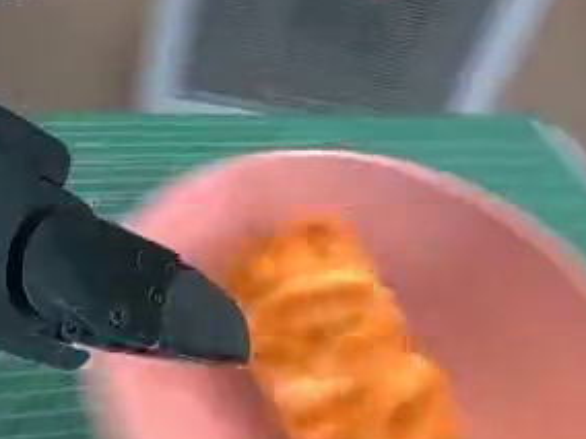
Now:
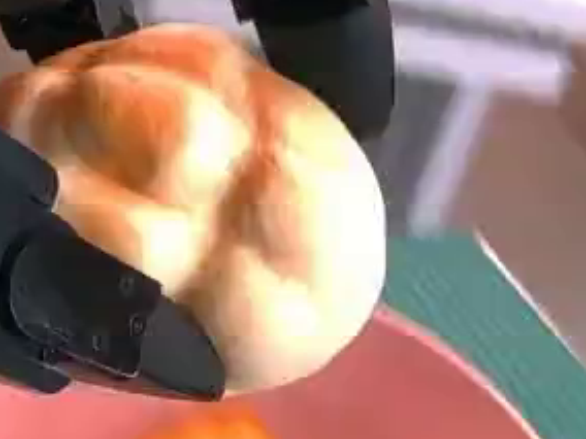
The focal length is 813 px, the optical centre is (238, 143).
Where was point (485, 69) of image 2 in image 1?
out of view
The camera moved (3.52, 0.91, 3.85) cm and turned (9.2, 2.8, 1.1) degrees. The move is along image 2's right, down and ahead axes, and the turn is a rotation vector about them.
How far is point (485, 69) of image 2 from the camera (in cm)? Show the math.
Match in image 1: out of view, so can't triangulate
Depth by eye ≈ 109.8 cm
